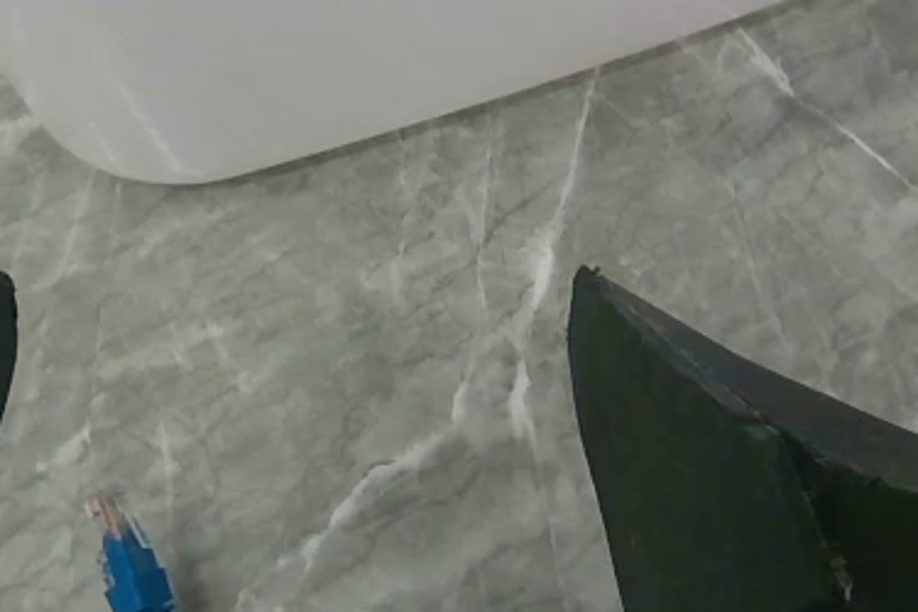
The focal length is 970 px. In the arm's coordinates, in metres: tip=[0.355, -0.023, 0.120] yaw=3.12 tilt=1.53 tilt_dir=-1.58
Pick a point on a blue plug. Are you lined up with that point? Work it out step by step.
Blue plug: pixel (140, 596)
Where the gripper would land if lowered straight down: (375, 534)
Offset right in the picture ≈ -0.051 m
Offset up in the picture ≈ -0.018 m
Picture right, in the arm's axes = (cos(yaw), sin(yaw)) = (cos(3.12), sin(3.12)) = (-1.000, 0.022)
Picture up, in the arm's axes = (-sin(yaw), cos(yaw)) = (-0.022, -1.000)
Move = offset right · picture right + offset up · picture up = -0.051 · (-1.000, 0.022) + (-0.018) · (-0.022, -1.000) = (0.051, 0.017) m
Goal = tip + move = (0.355, -0.023) + (0.051, 0.017) = (0.406, -0.006) m
Length of the move = √(0.051² + 0.017²) = 0.054 m
Lined up (within 0.02 m)? 0.054 ≥ 0.02, so no
